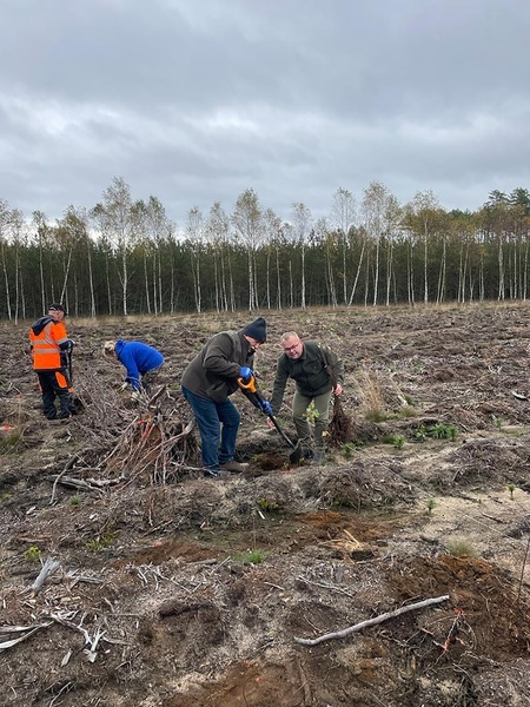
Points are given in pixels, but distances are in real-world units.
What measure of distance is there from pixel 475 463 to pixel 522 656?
2755mm

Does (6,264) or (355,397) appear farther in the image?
(6,264)

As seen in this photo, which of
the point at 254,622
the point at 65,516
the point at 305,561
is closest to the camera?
the point at 254,622

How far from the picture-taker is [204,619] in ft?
10.0

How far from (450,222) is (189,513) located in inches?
1515

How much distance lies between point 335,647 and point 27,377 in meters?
10.3

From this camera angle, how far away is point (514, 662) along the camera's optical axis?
2721 mm

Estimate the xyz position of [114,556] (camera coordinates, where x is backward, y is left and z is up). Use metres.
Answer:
(-3.92, 1.15, -1.56)

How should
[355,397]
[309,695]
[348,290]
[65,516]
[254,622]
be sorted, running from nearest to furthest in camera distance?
[309,695]
[254,622]
[65,516]
[355,397]
[348,290]

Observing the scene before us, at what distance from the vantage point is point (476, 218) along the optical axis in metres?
39.8

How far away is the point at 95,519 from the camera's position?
4367mm

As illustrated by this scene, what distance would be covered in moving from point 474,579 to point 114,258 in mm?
38331

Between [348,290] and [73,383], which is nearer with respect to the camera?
[73,383]

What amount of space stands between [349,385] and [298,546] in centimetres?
587

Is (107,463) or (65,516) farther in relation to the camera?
(107,463)

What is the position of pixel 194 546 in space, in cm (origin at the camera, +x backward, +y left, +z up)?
(-404, 55, -152)

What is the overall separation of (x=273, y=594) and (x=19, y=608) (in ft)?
5.10

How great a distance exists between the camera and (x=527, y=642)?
9.43ft

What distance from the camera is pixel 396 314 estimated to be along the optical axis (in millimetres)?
26656

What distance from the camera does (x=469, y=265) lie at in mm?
40812

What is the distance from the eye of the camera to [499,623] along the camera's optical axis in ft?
9.79

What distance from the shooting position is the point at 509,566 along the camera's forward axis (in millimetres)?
3576

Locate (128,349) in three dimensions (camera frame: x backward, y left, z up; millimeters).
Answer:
(-7457, 1980, 60)
